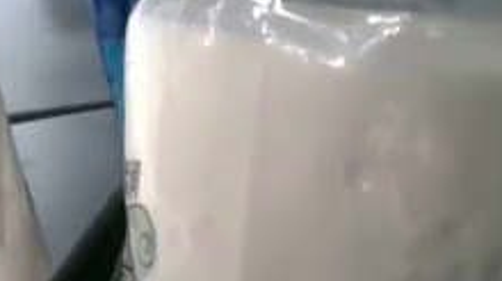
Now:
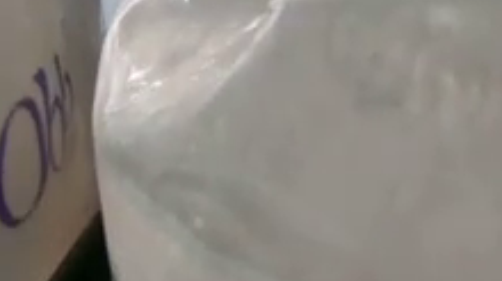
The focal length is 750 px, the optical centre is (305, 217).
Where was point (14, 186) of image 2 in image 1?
out of view
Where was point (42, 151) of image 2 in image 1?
out of view
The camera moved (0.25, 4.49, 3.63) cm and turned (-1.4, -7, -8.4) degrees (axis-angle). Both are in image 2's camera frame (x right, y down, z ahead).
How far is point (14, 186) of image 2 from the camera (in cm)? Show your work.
Match in image 1: out of view, so can't triangulate
Depth ~ 11.7 cm
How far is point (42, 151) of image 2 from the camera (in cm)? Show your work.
Match in image 1: out of view, so can't triangulate
Depth ~ 12.3 cm
